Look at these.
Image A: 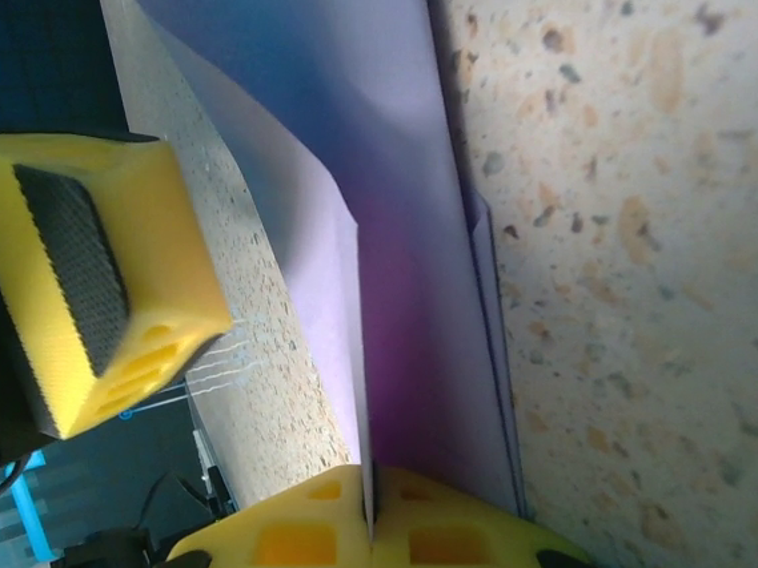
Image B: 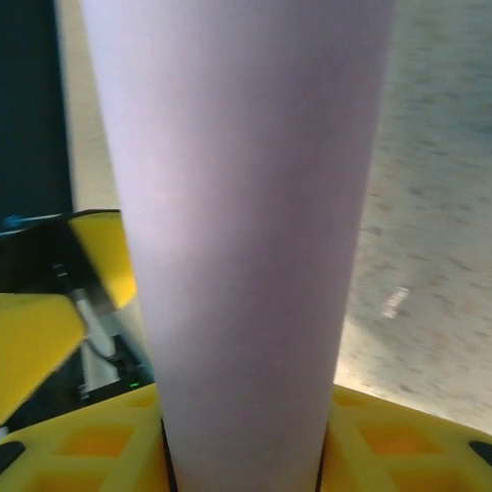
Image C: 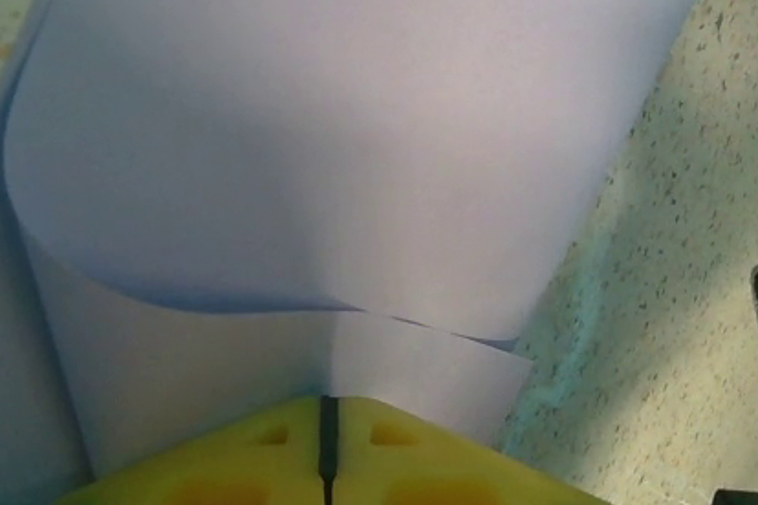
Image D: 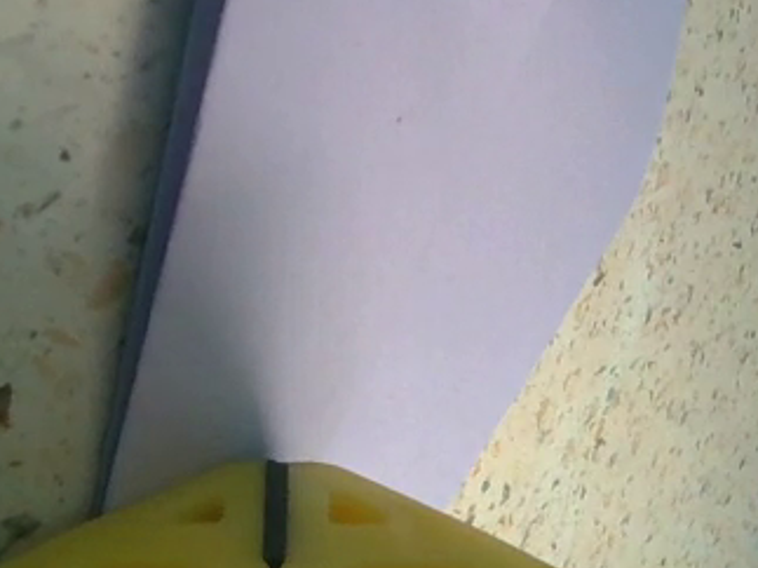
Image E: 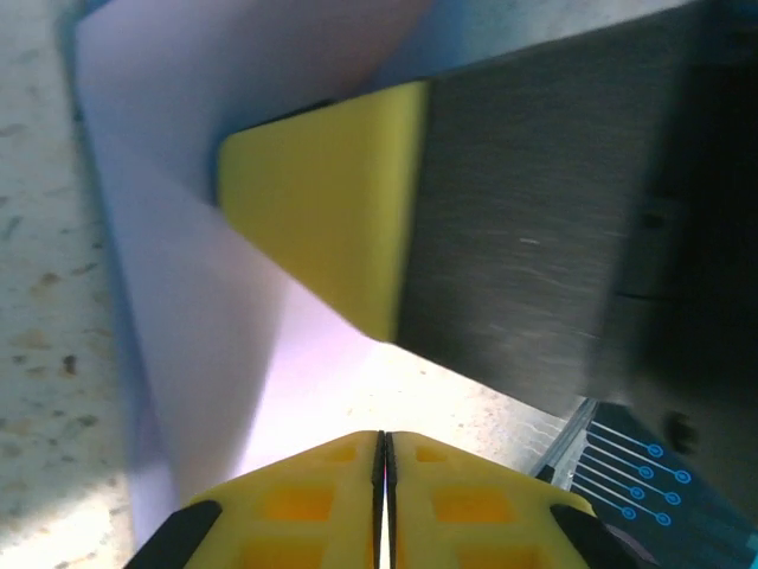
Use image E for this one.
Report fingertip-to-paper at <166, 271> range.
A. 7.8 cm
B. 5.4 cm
B. 5.4 cm
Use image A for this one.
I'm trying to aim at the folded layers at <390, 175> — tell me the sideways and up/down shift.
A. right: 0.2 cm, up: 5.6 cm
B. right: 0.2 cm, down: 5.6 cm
A. right: 0.2 cm, up: 5.6 cm
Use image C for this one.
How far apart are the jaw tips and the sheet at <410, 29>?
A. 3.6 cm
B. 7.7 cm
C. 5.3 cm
C. 5.3 cm
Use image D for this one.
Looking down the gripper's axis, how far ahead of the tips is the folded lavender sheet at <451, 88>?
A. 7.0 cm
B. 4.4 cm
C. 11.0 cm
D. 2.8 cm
D. 2.8 cm
